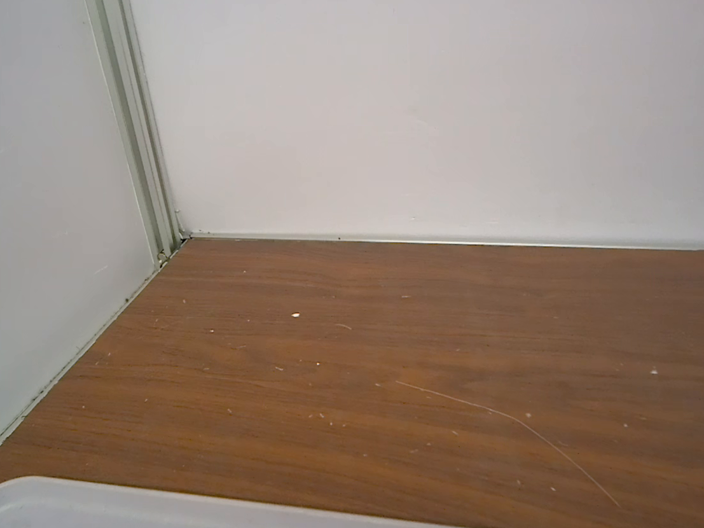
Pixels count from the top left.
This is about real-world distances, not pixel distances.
If I drew a straight line from the spot at (x=280, y=198) to the spot at (x=16, y=389), how long would it be? 32.9 cm.
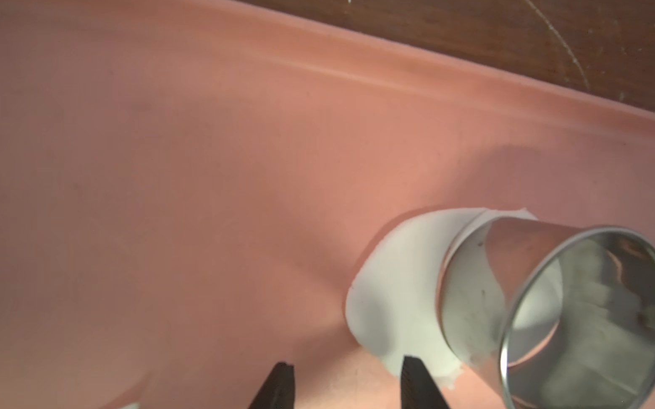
If I drew a straight line from the spot at (x=459, y=307) to the spot at (x=443, y=127), how long would it be? 6.7 cm.
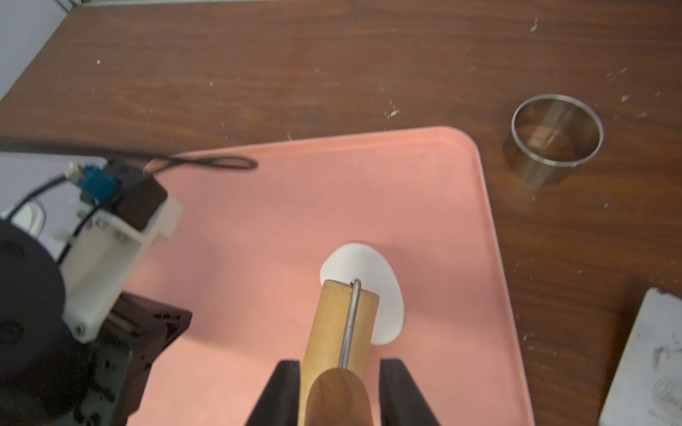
If I drew a straight line from the spot at (x=439, y=172) to the spot at (x=241, y=323), how long would it be? 24.3 cm.
